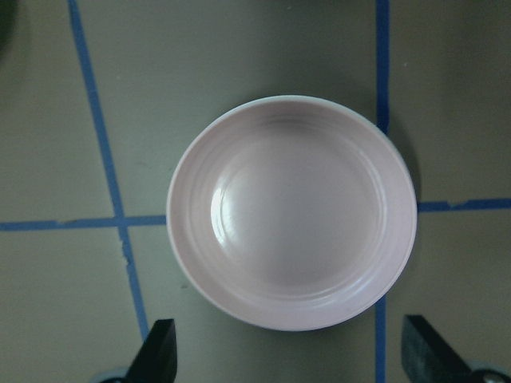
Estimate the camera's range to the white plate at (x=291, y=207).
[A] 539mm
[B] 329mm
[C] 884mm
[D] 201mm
[B] 329mm
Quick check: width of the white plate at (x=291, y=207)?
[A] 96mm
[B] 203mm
[B] 203mm
